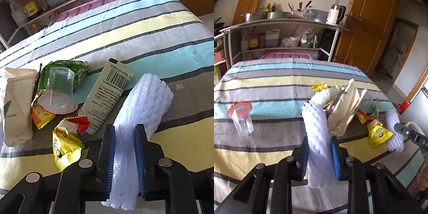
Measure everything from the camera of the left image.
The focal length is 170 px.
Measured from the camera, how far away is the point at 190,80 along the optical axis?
16.0cm

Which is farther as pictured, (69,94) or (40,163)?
(69,94)

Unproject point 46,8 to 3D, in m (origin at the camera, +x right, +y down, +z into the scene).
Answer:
(-0.465, -0.711, 1.068)

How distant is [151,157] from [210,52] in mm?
157

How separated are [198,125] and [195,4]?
3.997ft

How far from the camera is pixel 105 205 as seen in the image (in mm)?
111

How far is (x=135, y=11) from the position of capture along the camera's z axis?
0.293 m

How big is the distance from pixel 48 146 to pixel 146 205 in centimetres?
11.8

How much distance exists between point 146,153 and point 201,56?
146 mm

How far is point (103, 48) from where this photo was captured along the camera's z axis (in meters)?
0.251

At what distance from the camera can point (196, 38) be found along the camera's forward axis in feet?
0.624

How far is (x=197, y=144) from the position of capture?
123mm

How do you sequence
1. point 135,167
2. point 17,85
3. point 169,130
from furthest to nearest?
point 17,85
point 169,130
point 135,167

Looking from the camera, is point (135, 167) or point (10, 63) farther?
point (10, 63)

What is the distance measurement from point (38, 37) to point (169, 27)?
32.8 centimetres

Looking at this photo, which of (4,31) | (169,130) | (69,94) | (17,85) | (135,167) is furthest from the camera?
(4,31)

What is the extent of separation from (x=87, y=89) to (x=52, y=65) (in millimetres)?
53

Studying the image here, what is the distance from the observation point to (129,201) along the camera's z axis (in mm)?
107

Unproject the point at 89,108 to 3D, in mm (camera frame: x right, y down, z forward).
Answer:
(-17, 2, 166)

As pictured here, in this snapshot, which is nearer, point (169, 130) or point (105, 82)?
point (169, 130)

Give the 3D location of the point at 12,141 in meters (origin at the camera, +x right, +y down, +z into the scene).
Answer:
(-0.114, 0.043, 0.184)

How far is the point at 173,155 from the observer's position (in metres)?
0.127

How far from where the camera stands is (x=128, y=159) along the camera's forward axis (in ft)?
0.376
